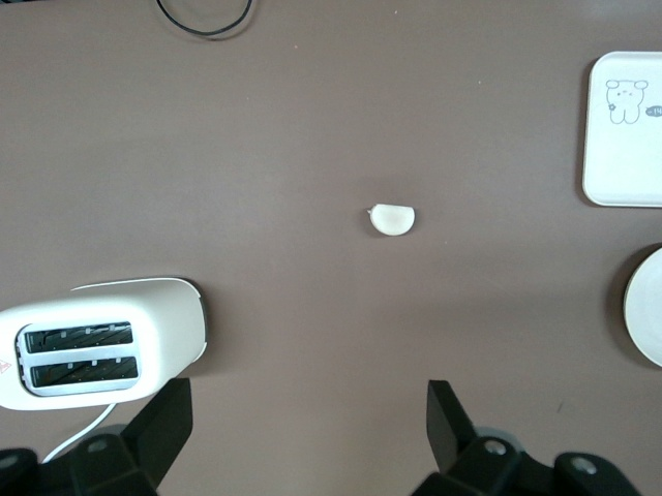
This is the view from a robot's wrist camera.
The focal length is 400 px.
Pixel (x=49, y=450) sits 0.629 metres from the camera.
Pixel (x=351, y=465) sits 0.630 metres from the camera.
The bun at (x=392, y=219) sits 0.587 metres from the camera.
Pixel (x=422, y=292) sits 0.611 metres from the camera.
Pixel (x=51, y=352) sits 0.468 metres from the camera.
Pixel (x=312, y=353) sits 0.619 metres from the camera.
Pixel (x=497, y=323) lies at roughly 0.612 metres from the camera.
The distance from the camera to pixel (x=373, y=328) comes out to 0.615 metres.
